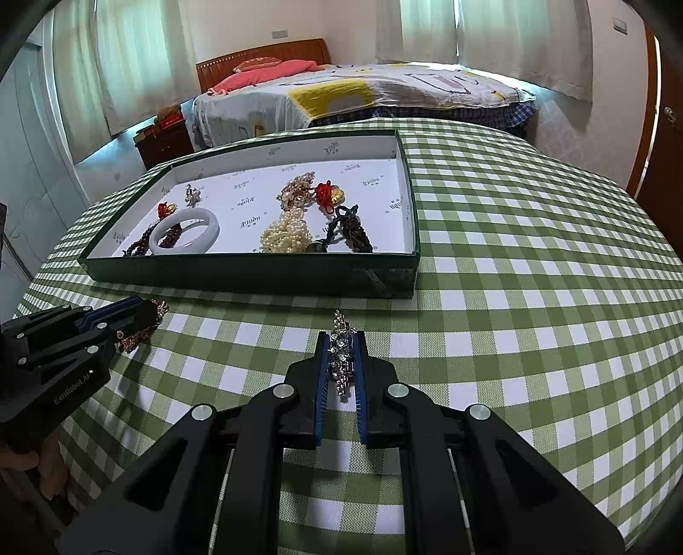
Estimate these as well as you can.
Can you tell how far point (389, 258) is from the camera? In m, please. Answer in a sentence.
Point (389, 258) lies at roughly 0.122 metres from the camera.
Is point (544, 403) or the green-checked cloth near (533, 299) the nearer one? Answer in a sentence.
In the depth comparison of point (544, 403) and the green-checked cloth near (533, 299), the closer one is point (544, 403).
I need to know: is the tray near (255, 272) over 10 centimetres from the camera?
yep
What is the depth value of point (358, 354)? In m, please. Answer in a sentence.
The depth of point (358, 354) is 0.098 metres.
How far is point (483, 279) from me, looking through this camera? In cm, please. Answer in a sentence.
The camera is separated from point (483, 279) by 15.0 centimetres.
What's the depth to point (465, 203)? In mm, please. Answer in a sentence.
The distance between the lens and point (465, 203) is 209 millimetres.
